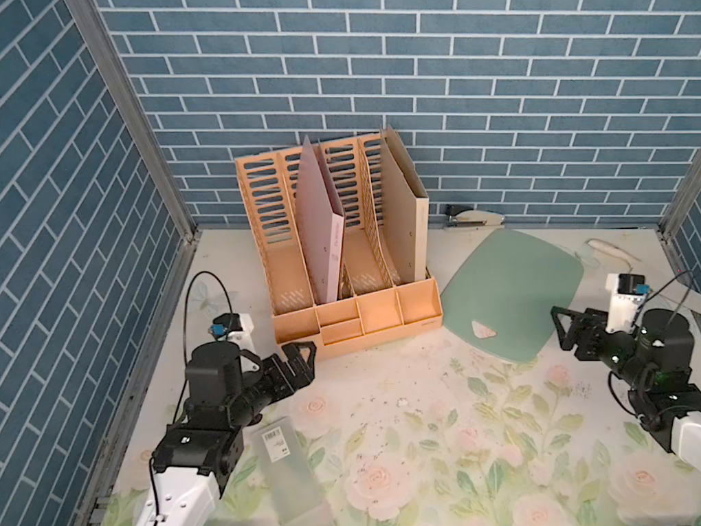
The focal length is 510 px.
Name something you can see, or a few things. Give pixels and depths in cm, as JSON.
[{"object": "black white stapler", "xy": [480, 219], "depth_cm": 123.7}, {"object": "pink folder", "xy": [322, 249], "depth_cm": 92.2}, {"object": "beige folder", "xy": [405, 228], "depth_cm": 97.4}]
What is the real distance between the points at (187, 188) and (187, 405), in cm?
72.4
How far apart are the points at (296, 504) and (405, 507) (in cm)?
17.6
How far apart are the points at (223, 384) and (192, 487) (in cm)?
12.3
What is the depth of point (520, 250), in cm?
120.2
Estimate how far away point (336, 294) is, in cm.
96.7
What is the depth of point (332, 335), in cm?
97.6
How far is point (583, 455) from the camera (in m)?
0.89
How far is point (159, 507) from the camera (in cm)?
50.5
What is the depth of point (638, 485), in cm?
85.8
